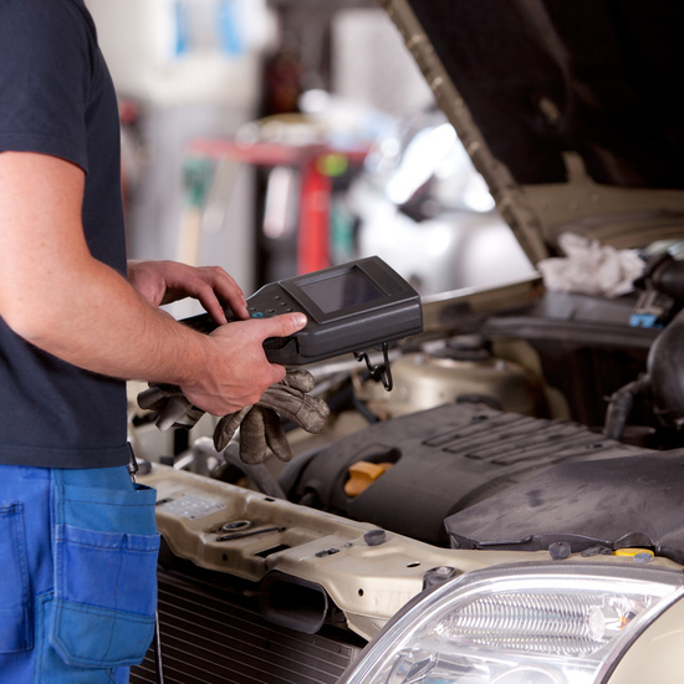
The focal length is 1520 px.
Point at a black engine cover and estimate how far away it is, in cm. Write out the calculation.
Location: (442, 464)
Edges: (287, 491), (641, 449)
Span in the image = sqrt((641 - 287)^2 + (491 - 449)^2) = 356 px
Real span: about 45.9 cm
Depth = focal length * real span / span in the image = 1520 * 45.9 / 356 = 196.0 cm
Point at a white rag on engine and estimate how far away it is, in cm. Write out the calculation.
Location: (591, 268)
Edges: (537, 264), (642, 271)
Span in the image = sqrt((642 - 537)^2 + (271 - 264)^2) = 105 px
Real span: about 17.3 cm
Depth = focal length * real span / span in the image = 1520 * 17.3 / 105 = 250.4 cm
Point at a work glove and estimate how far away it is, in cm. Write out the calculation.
Location: (250, 417)
Edges: (138, 404), (325, 417)
Span in the image = sqrt((325 - 138)^2 + (417 - 404)^2) = 187 px
Real span: about 21.1 cm
Depth = focal length * real span / span in the image = 1520 * 21.1 / 187 = 171.5 cm
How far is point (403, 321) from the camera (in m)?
1.651
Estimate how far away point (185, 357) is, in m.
1.513
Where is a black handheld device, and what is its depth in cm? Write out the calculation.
Location: (336, 311)
Edges: (182, 321), (418, 301)
Span in the image = sqrt((418 - 182)^2 + (321 - 301)^2) = 237 px
Real span: about 25.8 cm
Depth = focal length * real span / span in the image = 1520 * 25.8 / 237 = 165.5 cm
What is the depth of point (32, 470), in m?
1.517
